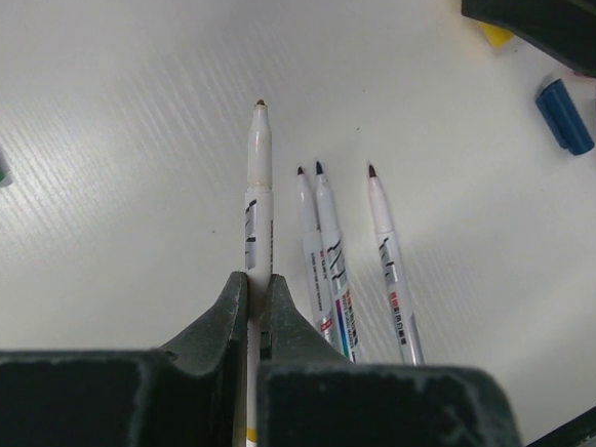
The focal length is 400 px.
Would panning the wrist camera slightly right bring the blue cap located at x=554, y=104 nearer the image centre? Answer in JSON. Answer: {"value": "yes"}
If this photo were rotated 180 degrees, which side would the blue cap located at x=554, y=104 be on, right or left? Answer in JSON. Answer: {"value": "left"}
